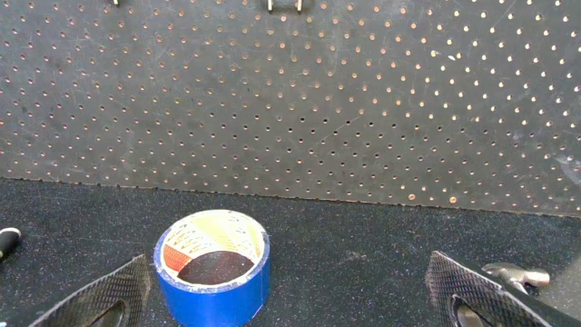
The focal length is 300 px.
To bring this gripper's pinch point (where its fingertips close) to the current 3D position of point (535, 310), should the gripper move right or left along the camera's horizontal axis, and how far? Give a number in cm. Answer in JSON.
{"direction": "right", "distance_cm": 5.2}

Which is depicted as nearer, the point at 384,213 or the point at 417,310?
the point at 417,310

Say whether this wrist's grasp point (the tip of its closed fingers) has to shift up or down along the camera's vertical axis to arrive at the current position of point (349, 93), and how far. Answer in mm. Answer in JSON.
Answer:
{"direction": "up", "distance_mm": 110}

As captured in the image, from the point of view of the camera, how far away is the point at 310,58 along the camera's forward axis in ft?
1.01

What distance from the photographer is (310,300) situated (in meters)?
0.26

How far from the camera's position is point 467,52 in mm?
300

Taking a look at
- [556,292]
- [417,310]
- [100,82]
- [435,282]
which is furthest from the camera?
[100,82]

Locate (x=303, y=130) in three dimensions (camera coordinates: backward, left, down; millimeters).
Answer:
(-342, -17, -41)

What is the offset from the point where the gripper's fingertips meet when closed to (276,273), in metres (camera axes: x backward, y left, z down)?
(-0.181, 0.012, 0.071)

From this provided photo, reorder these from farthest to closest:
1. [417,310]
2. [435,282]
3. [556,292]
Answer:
[556,292], [417,310], [435,282]

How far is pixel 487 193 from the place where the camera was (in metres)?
0.36

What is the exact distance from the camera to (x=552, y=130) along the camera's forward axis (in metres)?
0.33

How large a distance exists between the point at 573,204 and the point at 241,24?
44.5 cm

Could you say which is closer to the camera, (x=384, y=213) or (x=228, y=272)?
(x=228, y=272)

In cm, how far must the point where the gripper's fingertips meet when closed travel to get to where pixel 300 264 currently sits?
20.3

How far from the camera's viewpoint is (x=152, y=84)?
0.33m

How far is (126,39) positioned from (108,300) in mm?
315

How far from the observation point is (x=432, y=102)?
321 millimetres

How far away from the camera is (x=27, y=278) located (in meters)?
0.26

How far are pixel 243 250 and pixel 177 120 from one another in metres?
0.17

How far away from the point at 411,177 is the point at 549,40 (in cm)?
18.8

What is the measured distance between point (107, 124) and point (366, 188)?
0.32 m

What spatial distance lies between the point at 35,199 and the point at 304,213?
0.33 meters

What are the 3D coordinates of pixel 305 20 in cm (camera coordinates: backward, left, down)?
(-29.4, -1.6, -14.5)

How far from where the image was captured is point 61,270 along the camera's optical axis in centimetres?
27.3

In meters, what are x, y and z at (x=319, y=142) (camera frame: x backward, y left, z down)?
(-0.347, -0.035, -0.028)

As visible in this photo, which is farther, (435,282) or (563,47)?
(563,47)
